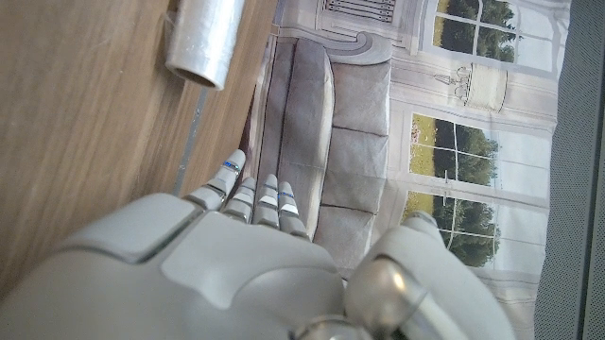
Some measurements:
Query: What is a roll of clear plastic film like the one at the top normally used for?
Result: Wrapping or covering things
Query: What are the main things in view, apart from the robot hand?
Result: A roll of clear film, a wooden surface, and a printed room backdrop
Query: The spot at pixel (347, 223) nearer to the lens than the roll at (204, 40)? Return a boolean.
Result: false
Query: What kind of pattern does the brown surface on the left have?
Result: It has a streaky wood-grain pattern.
